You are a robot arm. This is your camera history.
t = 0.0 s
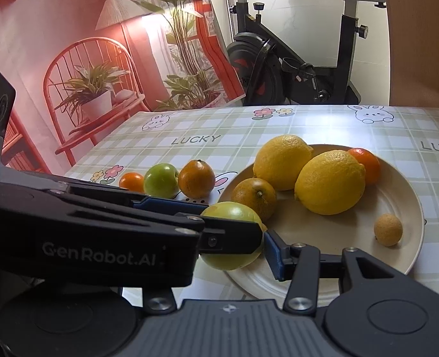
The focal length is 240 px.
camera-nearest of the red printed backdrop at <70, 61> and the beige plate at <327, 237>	the beige plate
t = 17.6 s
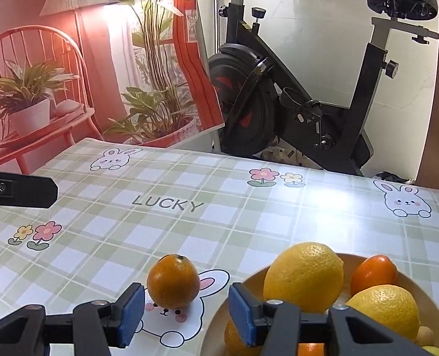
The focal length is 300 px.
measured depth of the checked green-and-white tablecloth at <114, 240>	0.315 metres
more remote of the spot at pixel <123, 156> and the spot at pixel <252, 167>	the spot at pixel <123, 156>
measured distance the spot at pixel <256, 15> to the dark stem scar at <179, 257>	1.027 metres
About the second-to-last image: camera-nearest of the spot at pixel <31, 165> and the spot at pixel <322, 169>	the spot at pixel <322, 169>
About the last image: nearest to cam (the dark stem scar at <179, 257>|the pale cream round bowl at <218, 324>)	the pale cream round bowl
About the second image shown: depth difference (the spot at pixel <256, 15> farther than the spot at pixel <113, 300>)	0.751 metres
